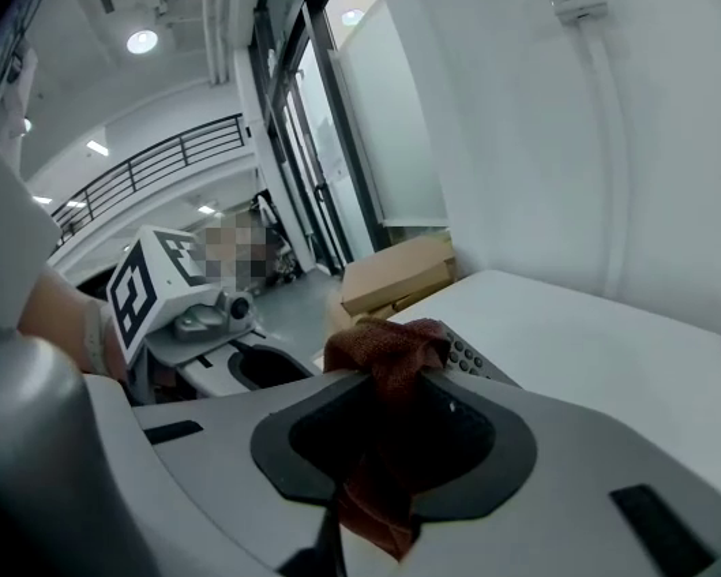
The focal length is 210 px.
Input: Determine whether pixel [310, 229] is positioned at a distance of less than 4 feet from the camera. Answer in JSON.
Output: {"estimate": false}
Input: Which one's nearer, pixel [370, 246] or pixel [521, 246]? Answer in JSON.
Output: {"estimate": "pixel [521, 246]"}
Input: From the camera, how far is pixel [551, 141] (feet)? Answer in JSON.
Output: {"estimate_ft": 0.6}
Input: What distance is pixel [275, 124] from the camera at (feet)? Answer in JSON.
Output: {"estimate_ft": 7.3}
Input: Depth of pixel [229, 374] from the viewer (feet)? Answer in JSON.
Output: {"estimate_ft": 0.4}
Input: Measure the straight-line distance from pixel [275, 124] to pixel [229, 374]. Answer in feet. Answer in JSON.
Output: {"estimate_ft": 10.6}
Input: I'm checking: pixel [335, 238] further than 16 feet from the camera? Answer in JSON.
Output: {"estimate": false}
